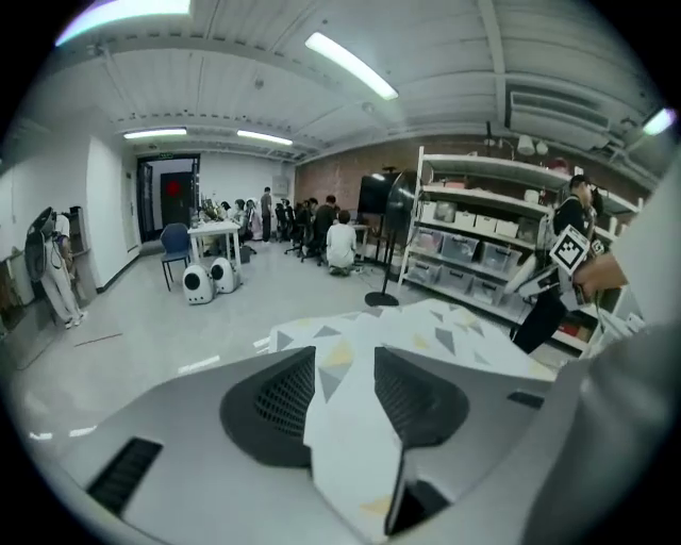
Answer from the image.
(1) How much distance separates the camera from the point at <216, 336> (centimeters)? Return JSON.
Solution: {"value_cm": 106.9}
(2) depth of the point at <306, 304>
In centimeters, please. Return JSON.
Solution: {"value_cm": 169.8}
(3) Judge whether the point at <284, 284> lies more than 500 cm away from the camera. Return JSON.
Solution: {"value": false}
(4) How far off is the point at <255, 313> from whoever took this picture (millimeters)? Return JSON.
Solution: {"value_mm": 1444}
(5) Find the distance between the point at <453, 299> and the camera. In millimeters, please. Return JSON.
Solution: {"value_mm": 2019}
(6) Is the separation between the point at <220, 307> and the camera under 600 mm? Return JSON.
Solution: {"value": false}
